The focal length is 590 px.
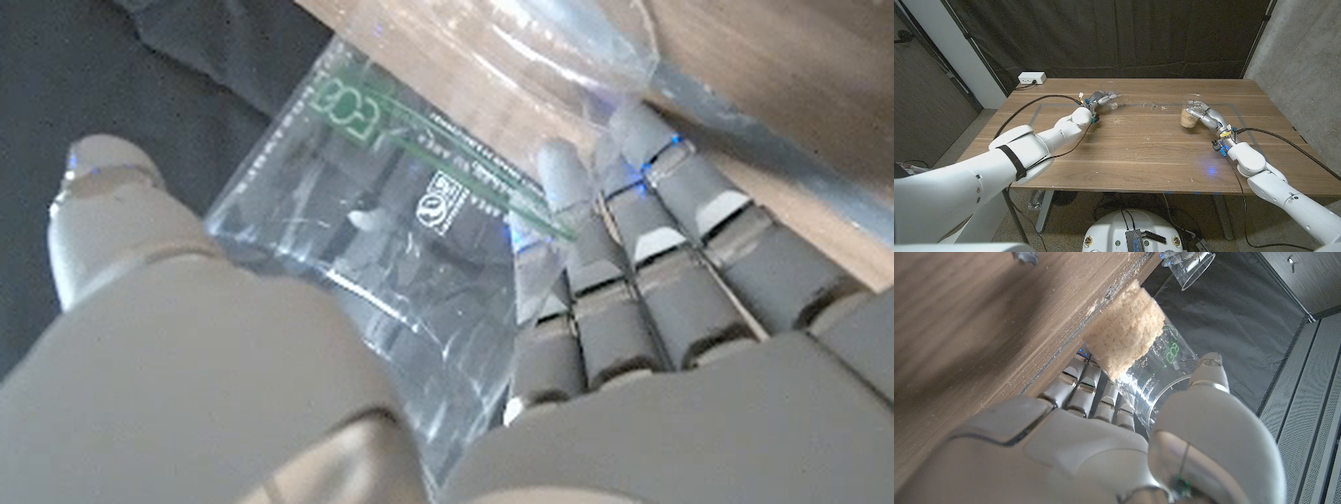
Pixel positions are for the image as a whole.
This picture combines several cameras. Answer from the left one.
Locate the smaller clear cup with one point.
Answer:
[438, 133]

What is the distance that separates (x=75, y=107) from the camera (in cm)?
57.8

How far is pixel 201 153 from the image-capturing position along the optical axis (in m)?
0.52

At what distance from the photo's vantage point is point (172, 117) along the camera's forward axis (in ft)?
1.78

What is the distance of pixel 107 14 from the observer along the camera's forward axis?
59.1cm

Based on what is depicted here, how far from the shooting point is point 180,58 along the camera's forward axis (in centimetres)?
55.4

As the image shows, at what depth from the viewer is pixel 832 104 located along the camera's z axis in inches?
3.02

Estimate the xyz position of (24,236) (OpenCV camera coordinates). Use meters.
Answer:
(-0.359, -0.014, 0.561)

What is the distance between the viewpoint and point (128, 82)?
1.855 feet

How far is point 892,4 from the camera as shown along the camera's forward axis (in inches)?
2.23

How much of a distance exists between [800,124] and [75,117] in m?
0.63

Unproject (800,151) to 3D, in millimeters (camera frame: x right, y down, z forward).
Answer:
(60, -16, 92)
